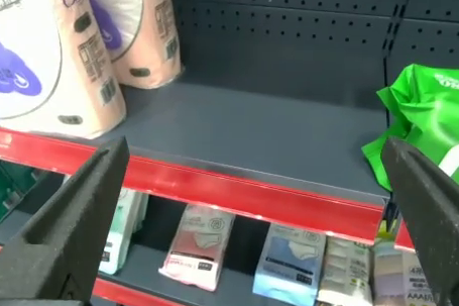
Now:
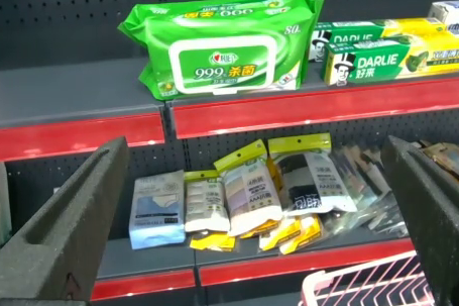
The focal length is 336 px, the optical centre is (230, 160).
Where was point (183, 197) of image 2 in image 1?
[322, 254]
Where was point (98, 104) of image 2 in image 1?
[302, 169]
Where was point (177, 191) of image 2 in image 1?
[317, 243]
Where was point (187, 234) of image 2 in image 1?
[316, 301]
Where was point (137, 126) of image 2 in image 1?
[342, 214]
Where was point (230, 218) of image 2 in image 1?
[375, 305]
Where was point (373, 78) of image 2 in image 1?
out of view
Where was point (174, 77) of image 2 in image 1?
hidden
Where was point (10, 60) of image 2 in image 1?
[205, 73]
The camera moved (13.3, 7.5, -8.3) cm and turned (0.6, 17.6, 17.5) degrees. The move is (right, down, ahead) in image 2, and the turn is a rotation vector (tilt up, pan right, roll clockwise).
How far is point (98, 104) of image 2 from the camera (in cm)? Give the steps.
Match in image 1: (302, 169)
Lens distortion: small
Without the rotation = (302, 169) rotated by (-0.6, -17.6, -17.5) degrees = (199, 166)
Parallax in x = 199 − 98 = 101 px
Pixels from centre = 199 − 230 = -31 px
Depth = (focal length × move right − pixels from centre × move ahead) / parallax = (336 × 13.3 − (-31) × (-8.3)) / 101 = (4468.8 − 257.3) / 101 = 4211.5 / 101 = 41.7 cm
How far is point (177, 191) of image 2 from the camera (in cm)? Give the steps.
Match in image 1: (317, 243)
Lens distortion: small
Without the rotation = (317, 243) rotated by (-0.6, -17.6, -17.5) degrees = (234, 230)
Parallax in x = 234 − 177 = 57 px
Pixels from centre = 234 − 230 = 4 px
Depth = (focal length × move right − pixels from centre × move ahead) / parallax = (336 × 13.3 − 4 × (-8.3)) / 57 = (4468.8 − (-33.2)) / 57 = 4502 / 57 = 79.0 cm
